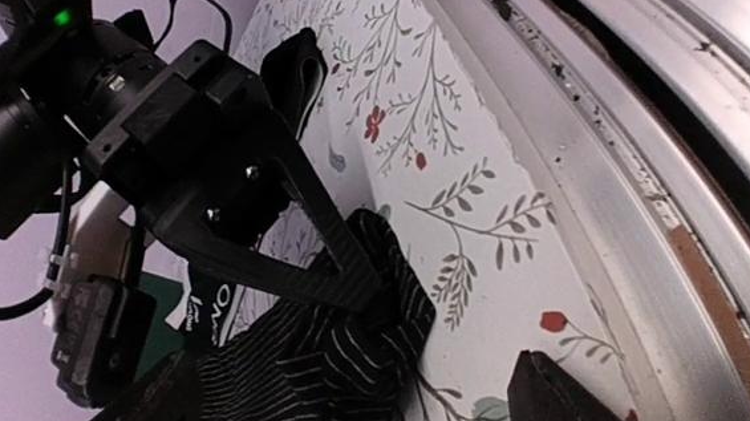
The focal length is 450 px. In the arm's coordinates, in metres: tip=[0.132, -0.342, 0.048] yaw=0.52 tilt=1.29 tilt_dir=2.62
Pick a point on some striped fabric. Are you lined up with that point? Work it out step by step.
Striped fabric: pixel (300, 389)
Where the gripper would land, going straight down: (497, 375)
Offset right in the image: about -0.076 m
Offset up in the image: about -0.002 m
Image right, in the arm's axes = (cos(yaw), sin(yaw)) = (cos(0.52), sin(0.52)) = (0.868, 0.497)
Image up, in the arm's axes = (-sin(yaw), cos(yaw)) = (-0.497, 0.868)
Move = offset right * image right + offset up * image up = -0.076 * (0.868, 0.497) + (-0.002) * (-0.497, 0.868) = (-0.065, -0.040) m
Goal = tip + move = (0.132, -0.342) + (-0.065, -0.040) = (0.067, -0.382) m
Distance to move = sqrt((-0.065)^2 + (-0.040)^2) = 0.076 m
Lined up (within 0.02 m)? 0.076 >= 0.02, so no
